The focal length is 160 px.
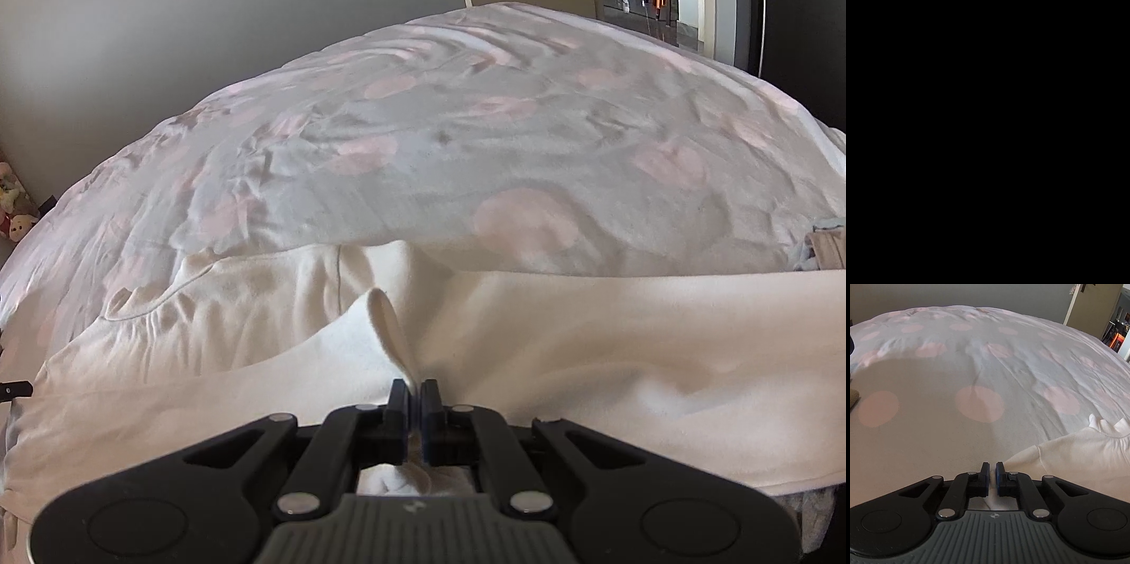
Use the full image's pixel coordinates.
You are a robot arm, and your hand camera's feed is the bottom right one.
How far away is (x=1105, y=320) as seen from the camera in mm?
1312

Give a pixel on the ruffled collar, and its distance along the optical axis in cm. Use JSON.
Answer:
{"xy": [1108, 426], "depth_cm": 22.6}

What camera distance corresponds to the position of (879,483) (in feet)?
0.428

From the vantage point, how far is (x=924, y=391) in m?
0.219

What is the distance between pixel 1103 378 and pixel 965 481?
476 millimetres

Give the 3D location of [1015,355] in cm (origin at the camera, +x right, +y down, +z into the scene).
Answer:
(5.8, -15.6, 33.9)

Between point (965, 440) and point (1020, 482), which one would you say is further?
point (965, 440)

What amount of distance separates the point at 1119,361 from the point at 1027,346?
583mm

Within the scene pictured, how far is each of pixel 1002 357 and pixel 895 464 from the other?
284 mm

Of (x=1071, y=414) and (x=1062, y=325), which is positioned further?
(x=1062, y=325)

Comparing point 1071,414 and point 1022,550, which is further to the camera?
point 1071,414

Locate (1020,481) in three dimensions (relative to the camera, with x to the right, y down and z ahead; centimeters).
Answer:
(1.8, 3.4, 9.0)

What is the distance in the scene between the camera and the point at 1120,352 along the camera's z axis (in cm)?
205.7

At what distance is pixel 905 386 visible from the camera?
0.220 metres

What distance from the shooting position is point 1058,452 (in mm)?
193

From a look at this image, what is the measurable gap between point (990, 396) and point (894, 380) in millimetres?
162

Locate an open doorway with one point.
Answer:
(1123,327)

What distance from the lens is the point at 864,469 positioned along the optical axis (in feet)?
0.439

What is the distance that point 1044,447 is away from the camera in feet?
0.636
